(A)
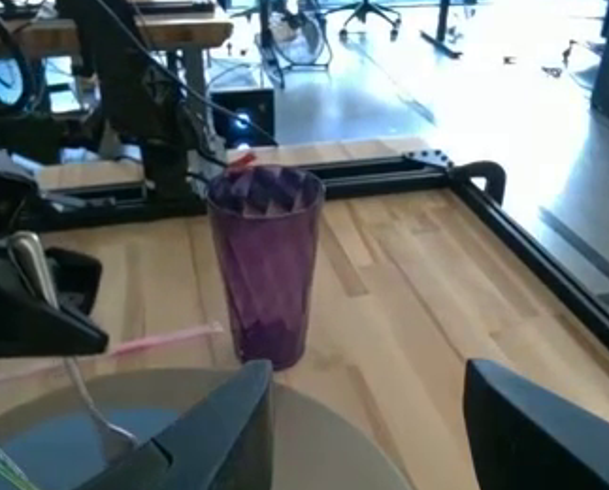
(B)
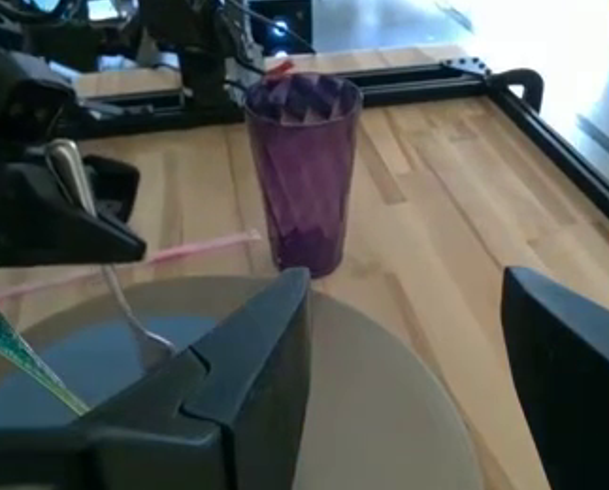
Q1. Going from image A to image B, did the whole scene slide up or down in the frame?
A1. up

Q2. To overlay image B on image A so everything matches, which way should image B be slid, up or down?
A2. down

